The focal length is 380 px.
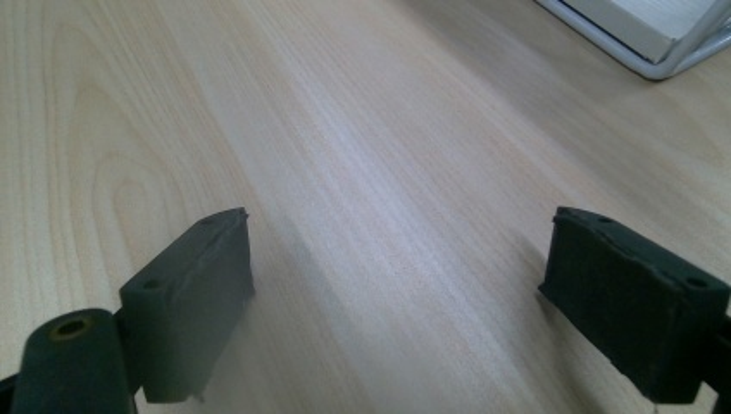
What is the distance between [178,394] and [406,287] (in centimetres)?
8.6

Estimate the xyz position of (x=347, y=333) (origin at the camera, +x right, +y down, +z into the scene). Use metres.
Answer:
(-0.006, 0.044, 0.130)

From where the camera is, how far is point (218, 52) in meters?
0.20

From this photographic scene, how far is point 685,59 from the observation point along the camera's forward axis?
7.93 inches

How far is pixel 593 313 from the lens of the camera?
87 mm

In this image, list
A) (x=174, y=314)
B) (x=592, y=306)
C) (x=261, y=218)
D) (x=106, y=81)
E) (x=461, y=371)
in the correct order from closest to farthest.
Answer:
(x=174, y=314), (x=592, y=306), (x=461, y=371), (x=261, y=218), (x=106, y=81)

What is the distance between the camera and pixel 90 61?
19.5 cm

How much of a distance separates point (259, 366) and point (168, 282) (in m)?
0.07

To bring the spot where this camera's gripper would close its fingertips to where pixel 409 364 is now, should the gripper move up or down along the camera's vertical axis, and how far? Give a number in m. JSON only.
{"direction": "down", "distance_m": 0.047}

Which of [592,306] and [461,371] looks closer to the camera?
[592,306]

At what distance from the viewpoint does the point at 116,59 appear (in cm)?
19.7

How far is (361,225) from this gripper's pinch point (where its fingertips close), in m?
0.04

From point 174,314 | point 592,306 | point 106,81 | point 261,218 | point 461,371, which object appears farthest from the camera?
point 106,81

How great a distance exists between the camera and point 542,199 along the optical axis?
0.16 meters

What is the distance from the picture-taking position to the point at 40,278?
0.446 ft

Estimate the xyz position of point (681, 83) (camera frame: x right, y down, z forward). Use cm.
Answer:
(17.3, -6.7, 20.3)

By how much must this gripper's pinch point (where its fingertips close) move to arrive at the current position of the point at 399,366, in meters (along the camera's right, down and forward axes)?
(0.003, 0.047, 0.013)

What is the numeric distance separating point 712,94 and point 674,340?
20.5 centimetres

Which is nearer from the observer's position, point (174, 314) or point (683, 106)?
point (174, 314)

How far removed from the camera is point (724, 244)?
0.15 m

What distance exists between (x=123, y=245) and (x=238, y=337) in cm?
6.0

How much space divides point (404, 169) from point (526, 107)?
7.6 cm

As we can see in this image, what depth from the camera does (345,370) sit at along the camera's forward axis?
12.4 cm

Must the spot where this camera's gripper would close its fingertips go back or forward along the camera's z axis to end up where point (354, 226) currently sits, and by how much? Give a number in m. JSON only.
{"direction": "forward", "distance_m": 0.039}

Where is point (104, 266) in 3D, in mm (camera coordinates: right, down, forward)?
(-97, 22, 139)

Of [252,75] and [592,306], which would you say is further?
[252,75]

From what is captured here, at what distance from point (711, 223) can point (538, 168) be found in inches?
2.90
